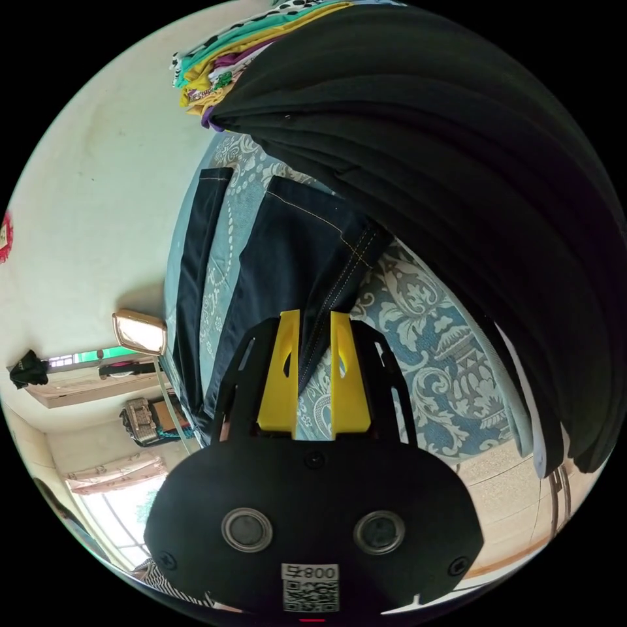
Please report the distance between the lens and point 452,420. Give it in millimetres.
145 mm

Tell me if point 240,319 is beyond 800 mm from the camera. True or false?
false

Report the depth value at point 164,218. Give it in millimetres.
589 mm

Given point 189,241 and point 184,376, return the one farther from the camera.
point 184,376

How far is point 177,407 from point 240,319? Give it in millimetres.
2921 mm

